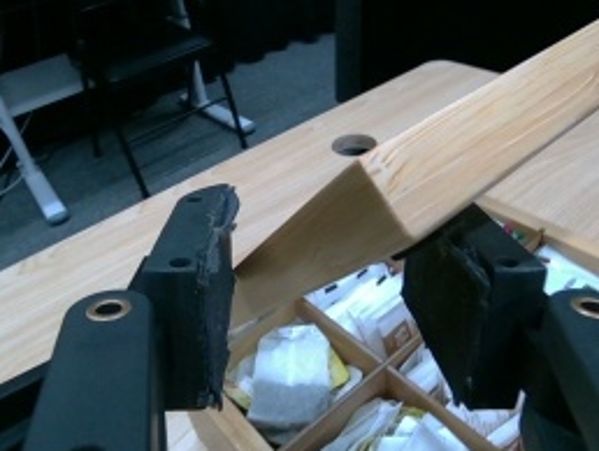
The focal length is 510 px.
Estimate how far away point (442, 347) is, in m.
0.094
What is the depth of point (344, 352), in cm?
26.5
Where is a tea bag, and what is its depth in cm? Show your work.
Location: (291, 382)
Edge pixels: (254, 377), (328, 377)
Size in pixels = 328 − 254 = 74 px
Physical size ≈ 3.7 cm
Depth = focal length × physical size / size in pixels = 510 × 3.7 / 74 = 25.5 cm
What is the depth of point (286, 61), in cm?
265.2
